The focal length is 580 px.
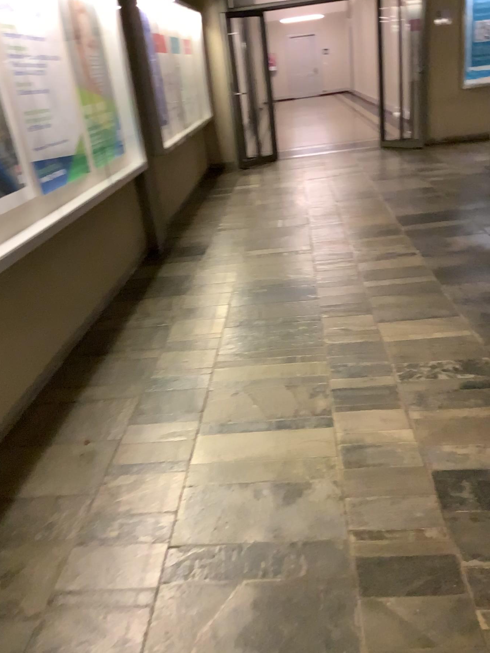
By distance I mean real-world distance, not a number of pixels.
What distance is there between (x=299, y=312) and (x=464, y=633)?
2.28m

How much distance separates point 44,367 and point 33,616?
1475 mm

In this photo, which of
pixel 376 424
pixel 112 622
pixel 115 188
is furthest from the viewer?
pixel 115 188

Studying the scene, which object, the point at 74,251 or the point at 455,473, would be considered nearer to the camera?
the point at 455,473

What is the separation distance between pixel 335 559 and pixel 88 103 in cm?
323

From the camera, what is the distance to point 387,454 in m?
2.20

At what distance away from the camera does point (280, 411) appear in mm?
2575

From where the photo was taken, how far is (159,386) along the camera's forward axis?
9.55 feet

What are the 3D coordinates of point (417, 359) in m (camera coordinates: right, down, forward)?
(0.85, 0.16, 2.85)

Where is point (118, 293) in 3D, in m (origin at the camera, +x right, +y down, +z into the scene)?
(-0.92, -0.24, 4.23)

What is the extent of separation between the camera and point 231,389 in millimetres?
2800

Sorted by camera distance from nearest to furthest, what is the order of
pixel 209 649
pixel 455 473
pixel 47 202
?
pixel 209 649 < pixel 455 473 < pixel 47 202

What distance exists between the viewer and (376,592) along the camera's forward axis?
5.37 ft

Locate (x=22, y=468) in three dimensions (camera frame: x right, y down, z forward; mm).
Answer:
(-914, 583, 2391)

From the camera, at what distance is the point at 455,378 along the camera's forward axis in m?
2.65

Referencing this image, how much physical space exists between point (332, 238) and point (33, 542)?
11.7 feet

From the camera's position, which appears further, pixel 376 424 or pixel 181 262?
pixel 181 262

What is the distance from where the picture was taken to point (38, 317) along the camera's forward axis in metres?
2.98

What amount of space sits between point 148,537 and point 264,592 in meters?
0.46

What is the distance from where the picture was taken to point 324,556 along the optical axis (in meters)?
1.78

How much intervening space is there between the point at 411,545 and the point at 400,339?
1.46 m

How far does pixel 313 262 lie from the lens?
173 inches

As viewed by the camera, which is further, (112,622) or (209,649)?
(112,622)
